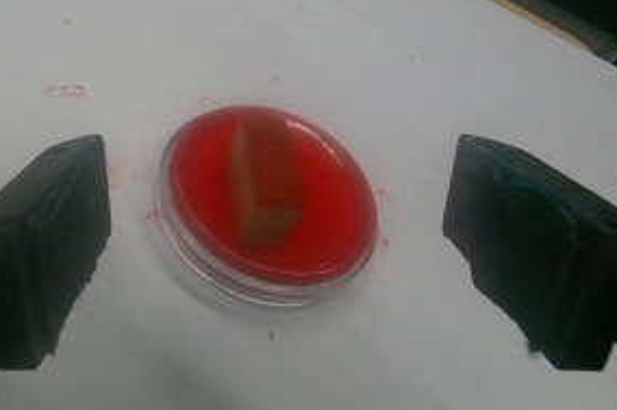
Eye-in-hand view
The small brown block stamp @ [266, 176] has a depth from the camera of 137 mm.
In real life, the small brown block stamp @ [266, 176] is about 40 mm long.
